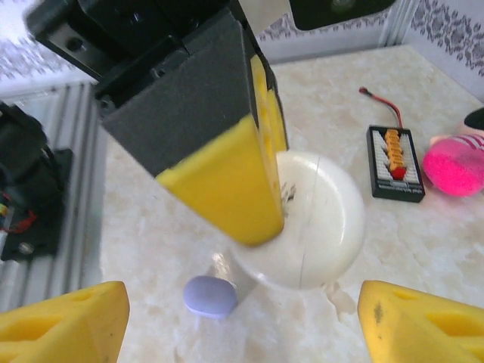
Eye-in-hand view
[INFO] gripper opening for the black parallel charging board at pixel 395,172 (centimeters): 7.4
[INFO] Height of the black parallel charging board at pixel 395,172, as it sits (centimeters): 2.5
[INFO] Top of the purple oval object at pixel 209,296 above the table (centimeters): 2.8
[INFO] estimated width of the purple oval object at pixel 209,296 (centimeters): 5.6
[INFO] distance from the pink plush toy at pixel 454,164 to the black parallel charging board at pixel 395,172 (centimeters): 7.3
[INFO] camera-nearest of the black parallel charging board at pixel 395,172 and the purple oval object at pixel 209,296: purple oval object
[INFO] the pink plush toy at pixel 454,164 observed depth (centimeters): 39.3
